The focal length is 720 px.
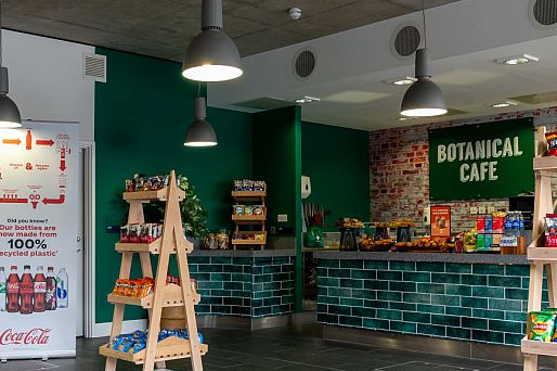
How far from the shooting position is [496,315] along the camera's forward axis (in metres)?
6.72

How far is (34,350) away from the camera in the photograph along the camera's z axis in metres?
6.74

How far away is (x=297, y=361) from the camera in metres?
6.65

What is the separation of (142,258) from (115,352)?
81cm

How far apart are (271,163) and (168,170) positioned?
5.20 ft

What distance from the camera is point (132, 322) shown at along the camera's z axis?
8699 mm

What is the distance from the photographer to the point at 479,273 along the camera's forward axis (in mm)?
6851

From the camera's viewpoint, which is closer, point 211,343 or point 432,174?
point 211,343

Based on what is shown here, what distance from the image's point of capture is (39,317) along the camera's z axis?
6.79 meters

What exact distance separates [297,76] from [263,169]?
189 centimetres

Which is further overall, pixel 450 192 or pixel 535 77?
pixel 450 192

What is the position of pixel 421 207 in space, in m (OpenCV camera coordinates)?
(2.23, 0.36, 11.52)

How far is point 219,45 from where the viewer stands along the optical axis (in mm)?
4264

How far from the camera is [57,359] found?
676 cm

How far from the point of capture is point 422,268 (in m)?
7.27

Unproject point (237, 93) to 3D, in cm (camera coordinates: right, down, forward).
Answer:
(-54, -119, 944)

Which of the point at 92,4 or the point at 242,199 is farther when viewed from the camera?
the point at 242,199

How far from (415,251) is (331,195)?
13.2 ft

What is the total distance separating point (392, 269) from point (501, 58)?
2330 millimetres

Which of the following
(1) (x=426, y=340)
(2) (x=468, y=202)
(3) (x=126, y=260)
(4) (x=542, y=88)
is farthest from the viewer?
(2) (x=468, y=202)

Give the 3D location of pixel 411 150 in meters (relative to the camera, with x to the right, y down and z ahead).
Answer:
(2.09, -0.55, 11.65)

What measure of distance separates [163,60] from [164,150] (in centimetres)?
115

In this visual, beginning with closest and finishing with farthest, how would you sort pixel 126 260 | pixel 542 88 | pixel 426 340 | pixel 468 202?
1. pixel 126 260
2. pixel 426 340
3. pixel 542 88
4. pixel 468 202
